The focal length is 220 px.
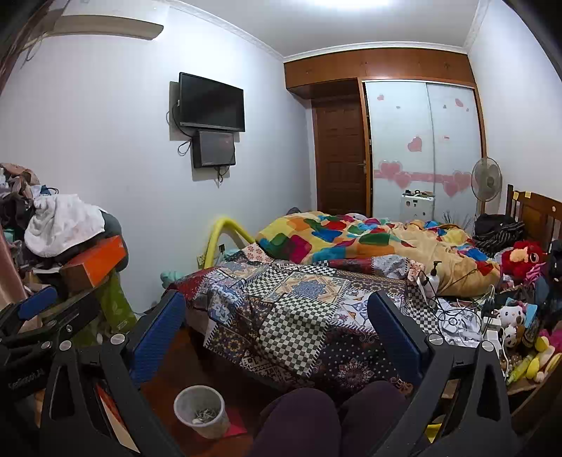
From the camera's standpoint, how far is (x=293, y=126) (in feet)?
8.97

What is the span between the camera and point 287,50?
2081 millimetres

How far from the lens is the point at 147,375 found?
0.235 feet

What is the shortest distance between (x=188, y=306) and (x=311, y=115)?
324.2cm

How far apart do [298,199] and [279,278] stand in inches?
91.08

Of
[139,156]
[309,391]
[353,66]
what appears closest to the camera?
[309,391]

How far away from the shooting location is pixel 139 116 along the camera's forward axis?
1.03 metres

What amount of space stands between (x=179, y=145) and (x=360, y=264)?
1.37m

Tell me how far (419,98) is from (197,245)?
9.137 ft

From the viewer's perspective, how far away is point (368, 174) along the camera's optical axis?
230.4cm

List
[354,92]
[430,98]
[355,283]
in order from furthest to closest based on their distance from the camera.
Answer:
[354,92] → [430,98] → [355,283]

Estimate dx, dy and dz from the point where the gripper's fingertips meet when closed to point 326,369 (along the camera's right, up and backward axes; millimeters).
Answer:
(141, -335, -365)

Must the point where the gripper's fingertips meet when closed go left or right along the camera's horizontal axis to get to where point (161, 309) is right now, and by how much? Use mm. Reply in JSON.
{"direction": "left", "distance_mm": 58}

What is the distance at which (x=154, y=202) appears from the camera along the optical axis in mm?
1253

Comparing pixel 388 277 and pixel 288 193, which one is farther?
pixel 288 193

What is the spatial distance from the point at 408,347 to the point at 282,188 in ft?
8.58

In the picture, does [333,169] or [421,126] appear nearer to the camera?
[421,126]

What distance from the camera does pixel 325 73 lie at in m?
2.15

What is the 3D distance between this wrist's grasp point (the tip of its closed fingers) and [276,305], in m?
0.58

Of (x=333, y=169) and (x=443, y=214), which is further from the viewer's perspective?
(x=333, y=169)

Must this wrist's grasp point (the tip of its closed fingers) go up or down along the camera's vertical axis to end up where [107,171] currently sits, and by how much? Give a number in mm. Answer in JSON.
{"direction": "up", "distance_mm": 388}

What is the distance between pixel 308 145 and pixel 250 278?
2882mm

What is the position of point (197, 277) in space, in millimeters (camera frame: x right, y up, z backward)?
(-300, -174, -803)

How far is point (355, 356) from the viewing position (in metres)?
0.48

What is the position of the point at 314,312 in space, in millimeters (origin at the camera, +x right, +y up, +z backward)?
(123, -240, -620)

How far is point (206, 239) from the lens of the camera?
1.66 m

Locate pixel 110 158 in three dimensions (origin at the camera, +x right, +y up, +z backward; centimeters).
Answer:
(-94.4, 43.2, -93.7)
